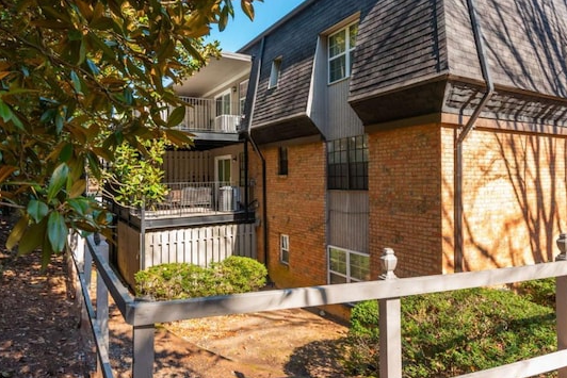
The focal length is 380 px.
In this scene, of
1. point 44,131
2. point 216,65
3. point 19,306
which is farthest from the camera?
point 216,65

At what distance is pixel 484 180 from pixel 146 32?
25.8 feet

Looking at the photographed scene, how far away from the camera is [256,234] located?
15252 millimetres

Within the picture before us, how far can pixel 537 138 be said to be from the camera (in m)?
9.22

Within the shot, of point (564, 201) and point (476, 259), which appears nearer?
point (476, 259)

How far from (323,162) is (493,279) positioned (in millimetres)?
9248

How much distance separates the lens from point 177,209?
51.7ft

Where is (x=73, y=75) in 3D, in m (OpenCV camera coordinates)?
(-1.21, -0.66, 2.13)

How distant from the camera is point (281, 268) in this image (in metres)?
13.8

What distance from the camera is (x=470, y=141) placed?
26.6 ft

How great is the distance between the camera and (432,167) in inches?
313

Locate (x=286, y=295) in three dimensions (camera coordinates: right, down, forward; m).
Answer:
(0.01, 0.56, 2.03)

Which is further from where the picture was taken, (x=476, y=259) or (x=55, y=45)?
(x=476, y=259)

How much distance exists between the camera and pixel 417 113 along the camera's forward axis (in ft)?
26.7

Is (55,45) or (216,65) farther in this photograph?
(216,65)

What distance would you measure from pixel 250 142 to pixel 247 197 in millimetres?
2336

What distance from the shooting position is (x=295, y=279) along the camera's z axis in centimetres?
1301

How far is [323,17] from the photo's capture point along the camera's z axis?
11516mm

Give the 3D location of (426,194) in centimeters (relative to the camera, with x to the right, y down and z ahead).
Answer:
(301, 10, 804)

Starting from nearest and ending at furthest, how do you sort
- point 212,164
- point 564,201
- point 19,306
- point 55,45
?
point 55,45, point 19,306, point 564,201, point 212,164

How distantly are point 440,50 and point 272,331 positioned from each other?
7.31 metres

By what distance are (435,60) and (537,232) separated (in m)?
5.05

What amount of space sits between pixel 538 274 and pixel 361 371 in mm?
3273
